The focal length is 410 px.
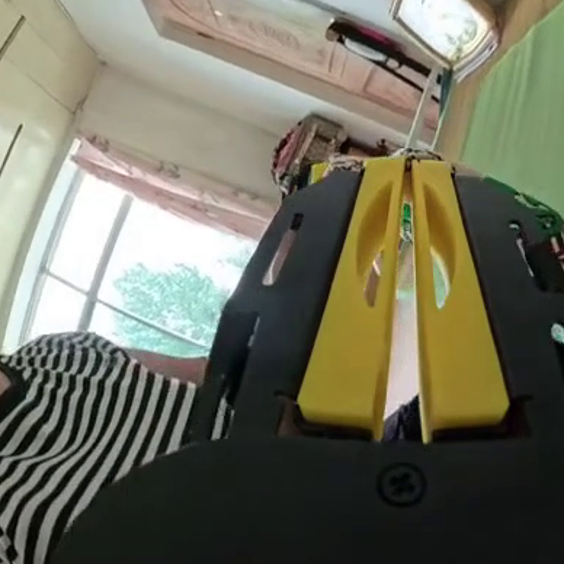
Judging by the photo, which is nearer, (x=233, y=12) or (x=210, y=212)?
(x=233, y=12)

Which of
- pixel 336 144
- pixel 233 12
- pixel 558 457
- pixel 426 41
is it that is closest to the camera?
pixel 558 457

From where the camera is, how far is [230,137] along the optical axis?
3936mm

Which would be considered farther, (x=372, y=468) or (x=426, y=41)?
(x=426, y=41)

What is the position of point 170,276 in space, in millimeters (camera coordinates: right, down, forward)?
(-1145, -21, 4289)

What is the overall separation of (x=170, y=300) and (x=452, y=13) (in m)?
3.764

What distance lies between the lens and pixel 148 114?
4.002 metres

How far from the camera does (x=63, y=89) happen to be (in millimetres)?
3734

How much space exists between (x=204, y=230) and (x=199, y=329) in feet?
3.242

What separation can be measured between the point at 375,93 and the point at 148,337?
10.888 feet

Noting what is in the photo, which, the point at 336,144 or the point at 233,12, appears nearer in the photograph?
the point at 233,12

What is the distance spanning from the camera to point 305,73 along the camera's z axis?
105.01 inches

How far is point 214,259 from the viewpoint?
420.5 centimetres

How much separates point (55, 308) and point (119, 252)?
113.0cm

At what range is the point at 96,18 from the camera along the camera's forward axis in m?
2.991

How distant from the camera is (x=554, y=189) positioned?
65.6cm

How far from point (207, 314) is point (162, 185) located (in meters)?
1.339

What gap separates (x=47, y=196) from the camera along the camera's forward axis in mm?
4314

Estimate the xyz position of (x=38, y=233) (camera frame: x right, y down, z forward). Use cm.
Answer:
(-281.3, -38.1, 442.5)

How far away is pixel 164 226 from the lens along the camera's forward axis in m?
4.253

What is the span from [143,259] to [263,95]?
215.9 cm

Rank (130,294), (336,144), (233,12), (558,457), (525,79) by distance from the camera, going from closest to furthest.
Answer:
(558,457) → (525,79) → (233,12) → (336,144) → (130,294)

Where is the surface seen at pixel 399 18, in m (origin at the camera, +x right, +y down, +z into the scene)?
(0.449, -1.099, 1.425)
